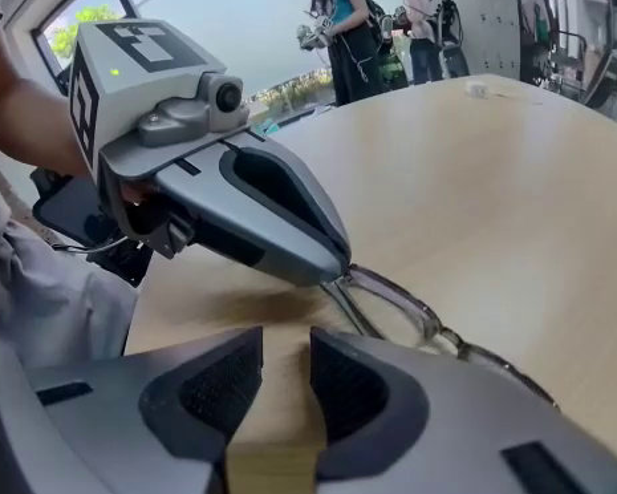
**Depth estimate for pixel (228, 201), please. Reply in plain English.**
Looks like 4.1 inches.

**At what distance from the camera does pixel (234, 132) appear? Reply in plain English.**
4.8 inches from the camera.

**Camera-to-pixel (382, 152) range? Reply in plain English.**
Roughly 10.0 inches.

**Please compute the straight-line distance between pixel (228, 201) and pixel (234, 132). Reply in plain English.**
The distance is about 2.3 inches.

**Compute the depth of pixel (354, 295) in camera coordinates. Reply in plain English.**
Somewhere near 5.7 inches.

